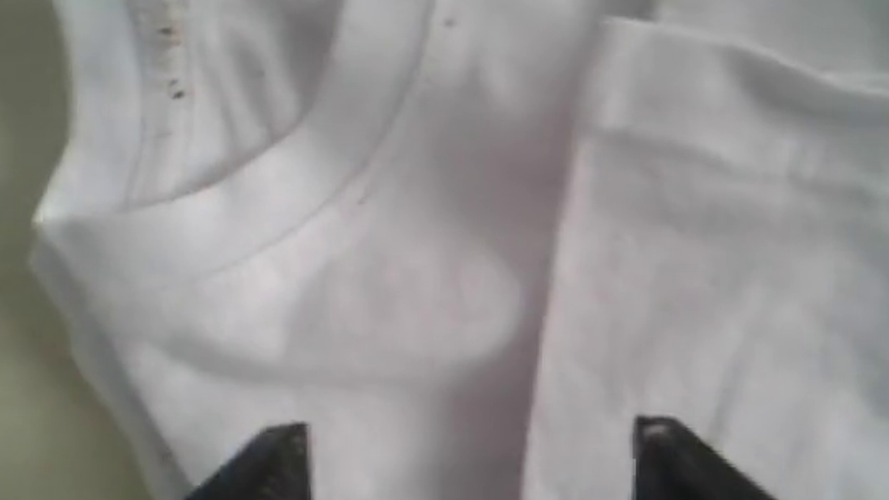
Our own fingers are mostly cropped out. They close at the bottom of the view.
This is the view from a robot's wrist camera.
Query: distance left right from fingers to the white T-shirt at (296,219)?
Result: Left 38 millimetres.
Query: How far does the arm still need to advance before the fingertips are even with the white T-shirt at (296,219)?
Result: 72 millimetres.
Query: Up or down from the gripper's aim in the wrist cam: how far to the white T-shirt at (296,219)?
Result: Up 18 millimetres.
